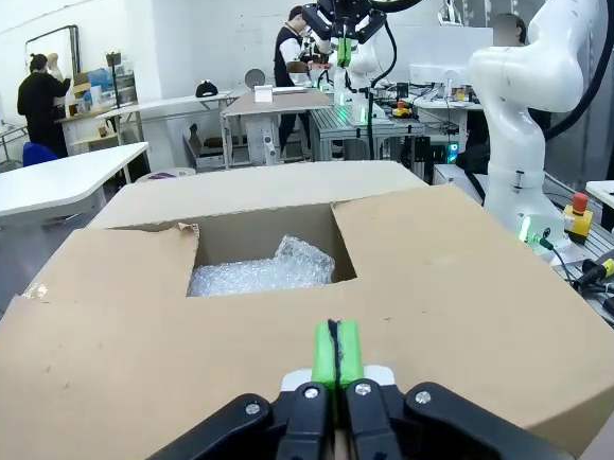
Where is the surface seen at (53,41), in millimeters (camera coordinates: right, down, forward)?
(-3351, -2502, 3847)

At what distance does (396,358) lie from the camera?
0.160 metres

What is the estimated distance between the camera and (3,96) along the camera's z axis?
3952mm

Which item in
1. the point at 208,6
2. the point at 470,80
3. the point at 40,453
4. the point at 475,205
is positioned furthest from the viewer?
the point at 208,6

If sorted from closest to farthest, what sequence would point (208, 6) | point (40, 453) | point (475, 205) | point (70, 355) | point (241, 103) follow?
point (40, 453)
point (70, 355)
point (475, 205)
point (241, 103)
point (208, 6)

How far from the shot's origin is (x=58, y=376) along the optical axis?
0.492 ft

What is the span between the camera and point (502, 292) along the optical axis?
0.194 meters

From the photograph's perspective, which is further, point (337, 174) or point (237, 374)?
point (337, 174)

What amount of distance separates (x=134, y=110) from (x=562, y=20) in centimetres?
322.3

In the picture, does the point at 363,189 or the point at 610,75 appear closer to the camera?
the point at 363,189

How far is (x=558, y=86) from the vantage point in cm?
47.7

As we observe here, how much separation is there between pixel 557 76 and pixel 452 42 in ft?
5.948

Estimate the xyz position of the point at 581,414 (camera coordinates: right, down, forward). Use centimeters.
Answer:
(12.2, 8.1, 12.4)

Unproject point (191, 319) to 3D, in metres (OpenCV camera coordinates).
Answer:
(-0.061, 0.047, 0.192)

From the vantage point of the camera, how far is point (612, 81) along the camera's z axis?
90.81 inches

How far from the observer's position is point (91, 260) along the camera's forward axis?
0.264 meters

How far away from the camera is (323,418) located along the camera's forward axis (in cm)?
9.4

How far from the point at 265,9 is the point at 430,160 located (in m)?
3.127

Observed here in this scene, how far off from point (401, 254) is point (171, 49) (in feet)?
12.645

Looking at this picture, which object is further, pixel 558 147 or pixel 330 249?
pixel 558 147

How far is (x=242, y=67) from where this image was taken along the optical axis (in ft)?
14.026

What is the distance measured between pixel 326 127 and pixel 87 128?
309.9 cm

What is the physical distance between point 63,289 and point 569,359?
0.304 metres
